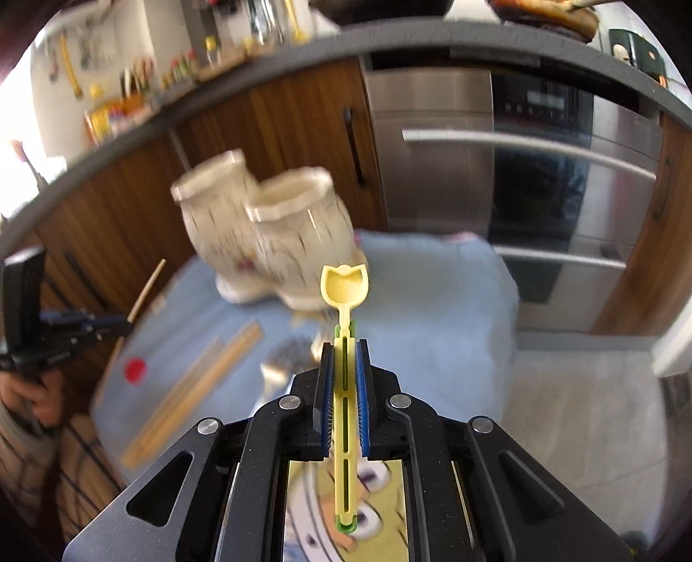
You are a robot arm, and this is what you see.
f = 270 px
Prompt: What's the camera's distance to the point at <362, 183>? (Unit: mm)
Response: 461

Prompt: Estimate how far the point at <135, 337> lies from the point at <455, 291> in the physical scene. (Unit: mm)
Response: 420

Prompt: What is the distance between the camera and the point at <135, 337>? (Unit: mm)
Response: 291

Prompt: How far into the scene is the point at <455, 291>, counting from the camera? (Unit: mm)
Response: 245

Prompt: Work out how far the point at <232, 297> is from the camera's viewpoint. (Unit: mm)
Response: 281

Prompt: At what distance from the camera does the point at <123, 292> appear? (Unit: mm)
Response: 418

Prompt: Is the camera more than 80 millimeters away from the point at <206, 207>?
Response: Yes

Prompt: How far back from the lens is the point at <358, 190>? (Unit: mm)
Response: 483

